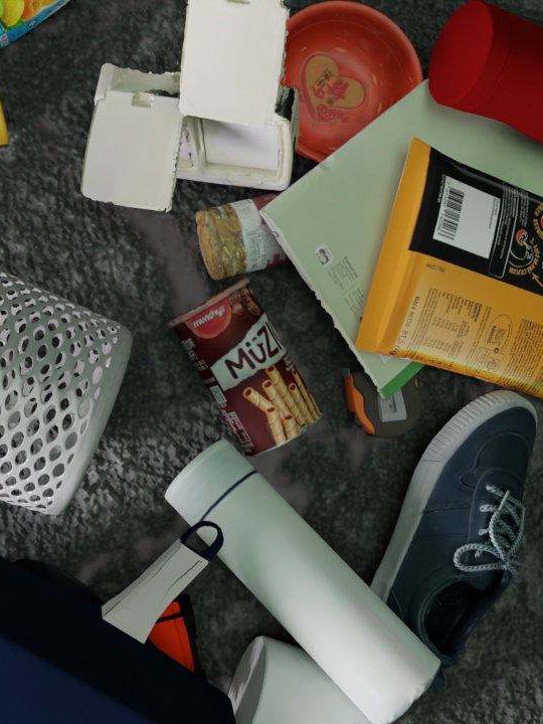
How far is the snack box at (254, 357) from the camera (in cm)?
70.6
